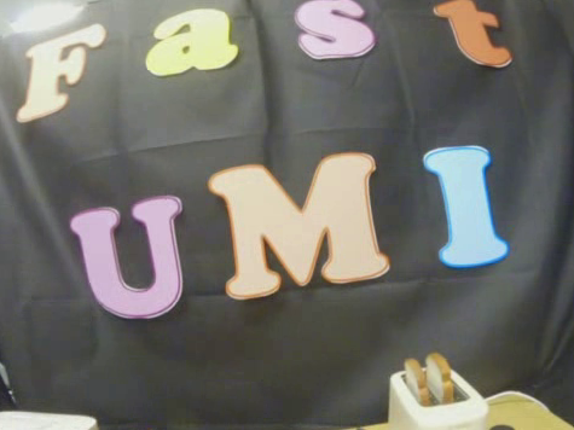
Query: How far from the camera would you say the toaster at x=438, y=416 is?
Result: The toaster at x=438, y=416 sits about 42.3 cm away.
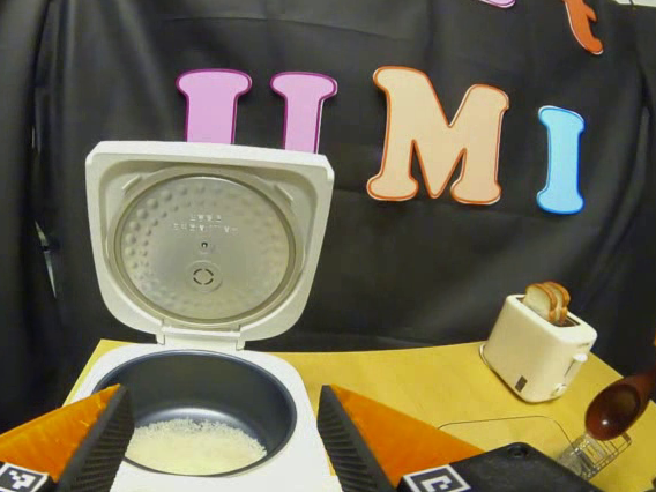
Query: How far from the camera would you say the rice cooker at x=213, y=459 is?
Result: The rice cooker at x=213, y=459 sits about 31.3 cm away.
